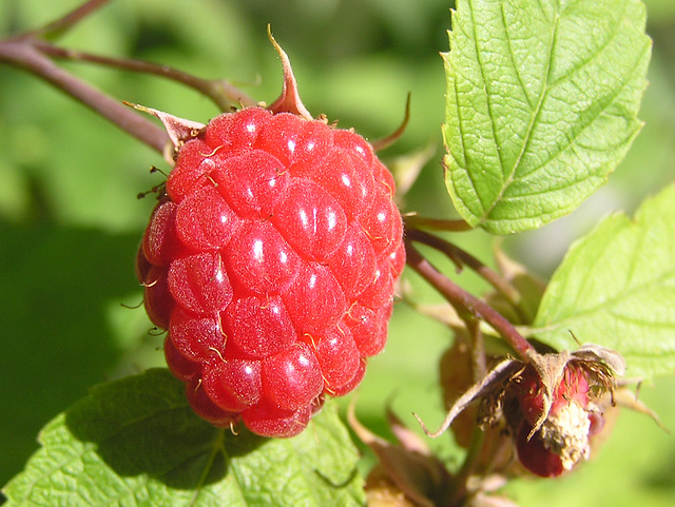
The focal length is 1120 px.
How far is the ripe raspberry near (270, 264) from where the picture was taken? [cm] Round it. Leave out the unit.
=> 7
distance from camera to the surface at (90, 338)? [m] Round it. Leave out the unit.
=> 0.11
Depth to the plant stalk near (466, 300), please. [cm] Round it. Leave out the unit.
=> 8
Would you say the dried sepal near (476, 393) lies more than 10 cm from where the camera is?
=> No
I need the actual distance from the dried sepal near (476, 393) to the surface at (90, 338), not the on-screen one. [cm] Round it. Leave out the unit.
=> 5
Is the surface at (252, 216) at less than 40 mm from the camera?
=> No
